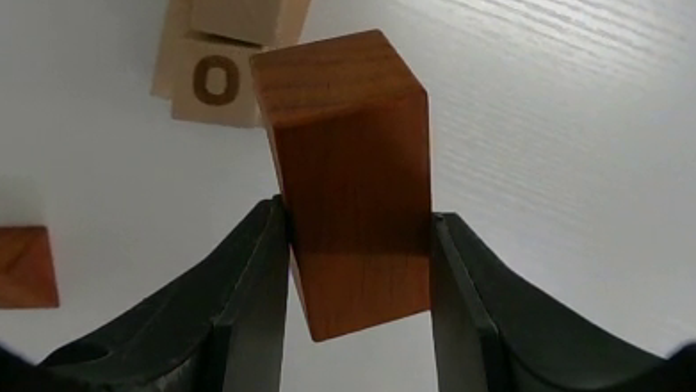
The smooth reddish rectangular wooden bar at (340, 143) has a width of 0.029 m.
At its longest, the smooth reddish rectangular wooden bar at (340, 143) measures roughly 0.064 m.
